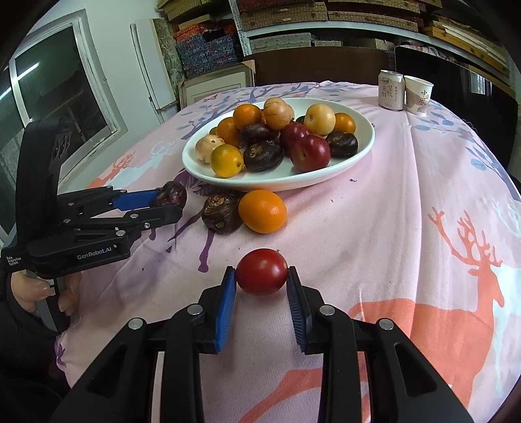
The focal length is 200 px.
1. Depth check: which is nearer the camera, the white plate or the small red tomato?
the small red tomato
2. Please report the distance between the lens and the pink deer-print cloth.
approx. 13.3 cm
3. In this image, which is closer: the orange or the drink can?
the orange
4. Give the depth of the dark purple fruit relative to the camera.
approx. 17.5 cm
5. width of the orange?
approx. 4.0 cm
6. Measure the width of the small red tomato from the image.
approx. 3.0 cm
